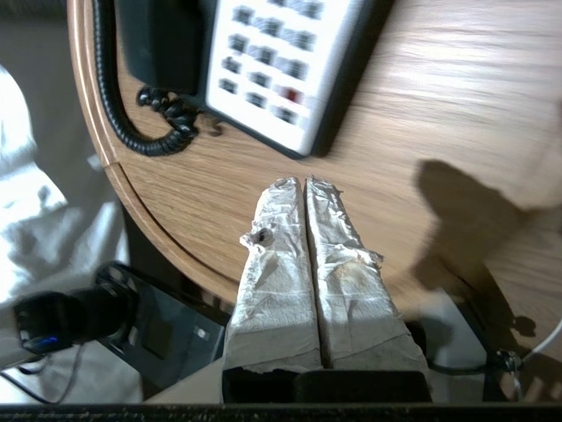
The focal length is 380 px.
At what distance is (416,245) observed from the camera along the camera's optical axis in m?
0.215

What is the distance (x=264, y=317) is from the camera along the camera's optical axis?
0.251ft

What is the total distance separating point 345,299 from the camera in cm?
8.1

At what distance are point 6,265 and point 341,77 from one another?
0.672 metres

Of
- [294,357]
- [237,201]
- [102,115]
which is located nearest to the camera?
[294,357]

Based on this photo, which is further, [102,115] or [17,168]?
[17,168]

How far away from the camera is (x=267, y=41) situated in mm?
192

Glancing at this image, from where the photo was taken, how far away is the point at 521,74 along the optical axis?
0.169 meters

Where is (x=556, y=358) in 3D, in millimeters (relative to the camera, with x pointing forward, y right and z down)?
(193, 140, 75)

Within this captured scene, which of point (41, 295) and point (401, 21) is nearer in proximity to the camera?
point (401, 21)

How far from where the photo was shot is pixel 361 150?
22.1cm

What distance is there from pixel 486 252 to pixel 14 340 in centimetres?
52.1

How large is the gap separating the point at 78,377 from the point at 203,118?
29.71 inches

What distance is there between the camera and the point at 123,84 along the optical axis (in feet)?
1.025

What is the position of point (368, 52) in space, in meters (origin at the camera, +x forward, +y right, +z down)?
(0.203, 0.047, -0.085)

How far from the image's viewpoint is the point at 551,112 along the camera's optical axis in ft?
0.545

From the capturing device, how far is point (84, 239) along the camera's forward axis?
0.729 metres

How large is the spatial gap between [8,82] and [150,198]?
0.371 m

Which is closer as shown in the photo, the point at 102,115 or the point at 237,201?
the point at 237,201

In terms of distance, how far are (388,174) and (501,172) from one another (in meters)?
0.056

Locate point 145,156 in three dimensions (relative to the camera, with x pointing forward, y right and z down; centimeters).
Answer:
(32.2, -11.8, -4.7)

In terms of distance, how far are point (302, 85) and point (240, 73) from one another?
0.127 feet

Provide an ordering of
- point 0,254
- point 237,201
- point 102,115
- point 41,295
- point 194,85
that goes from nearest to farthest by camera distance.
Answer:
1. point 194,85
2. point 237,201
3. point 102,115
4. point 41,295
5. point 0,254
